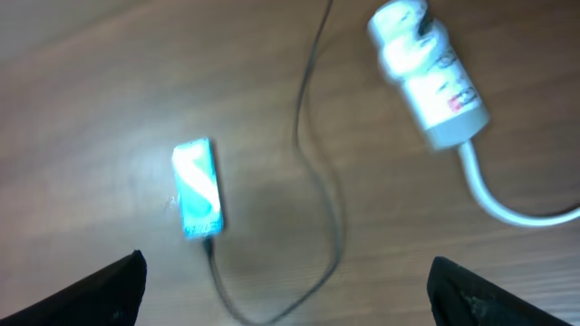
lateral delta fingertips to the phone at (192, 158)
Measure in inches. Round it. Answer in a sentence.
Lining my fingers up with the phone at (192, 158) takes a sideways move of 6 in to the left.

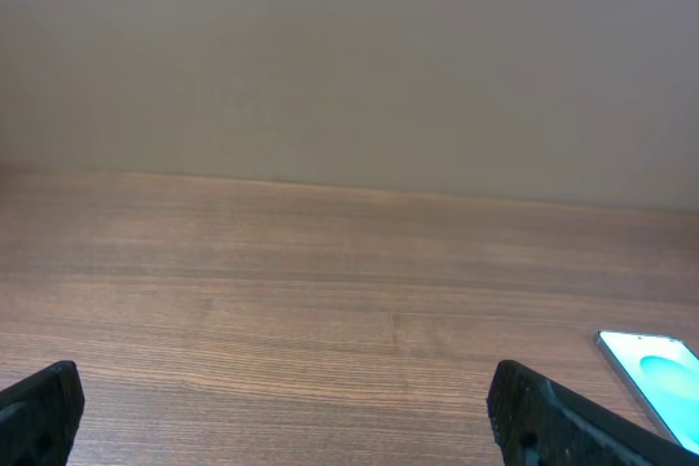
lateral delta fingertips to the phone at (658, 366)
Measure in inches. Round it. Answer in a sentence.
Lining my fingers up with the phone at (658, 366) takes a sideways move of 12 in to the right.

